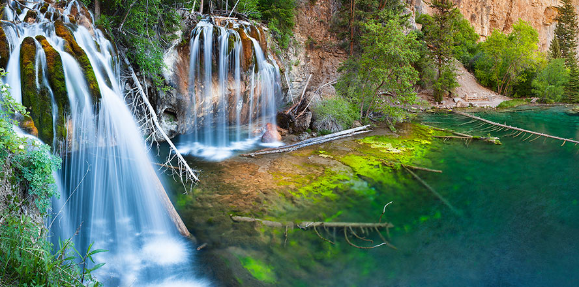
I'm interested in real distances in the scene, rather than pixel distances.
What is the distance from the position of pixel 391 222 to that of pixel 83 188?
22.3 feet

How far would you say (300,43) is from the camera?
21.4m

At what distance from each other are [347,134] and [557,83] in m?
24.8

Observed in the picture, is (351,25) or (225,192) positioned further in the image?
(351,25)

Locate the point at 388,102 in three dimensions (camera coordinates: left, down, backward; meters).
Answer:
(-5.32, -2.20, -17.53)

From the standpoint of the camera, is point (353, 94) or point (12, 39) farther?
point (353, 94)

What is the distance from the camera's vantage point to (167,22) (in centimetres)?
1153

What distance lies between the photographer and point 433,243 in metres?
6.32

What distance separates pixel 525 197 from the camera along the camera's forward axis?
8.48m

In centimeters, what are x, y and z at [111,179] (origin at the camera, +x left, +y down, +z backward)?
(408, 81, -730)

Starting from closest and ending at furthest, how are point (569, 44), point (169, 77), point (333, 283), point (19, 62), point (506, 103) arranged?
point (333, 283) < point (19, 62) < point (169, 77) < point (506, 103) < point (569, 44)

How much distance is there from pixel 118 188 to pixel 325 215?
463 centimetres

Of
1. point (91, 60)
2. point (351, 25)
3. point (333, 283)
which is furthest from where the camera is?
point (351, 25)

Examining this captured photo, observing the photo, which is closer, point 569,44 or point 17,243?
point 17,243

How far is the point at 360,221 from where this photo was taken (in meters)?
6.98

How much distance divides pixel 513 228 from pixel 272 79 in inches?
414

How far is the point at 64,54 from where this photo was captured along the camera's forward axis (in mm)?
7166

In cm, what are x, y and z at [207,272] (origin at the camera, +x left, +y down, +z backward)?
(131, 206, -516)

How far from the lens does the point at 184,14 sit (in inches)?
482

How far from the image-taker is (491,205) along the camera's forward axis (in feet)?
26.1

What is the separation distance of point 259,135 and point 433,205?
7641mm

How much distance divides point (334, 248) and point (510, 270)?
9.60ft

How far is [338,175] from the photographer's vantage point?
30.8 ft
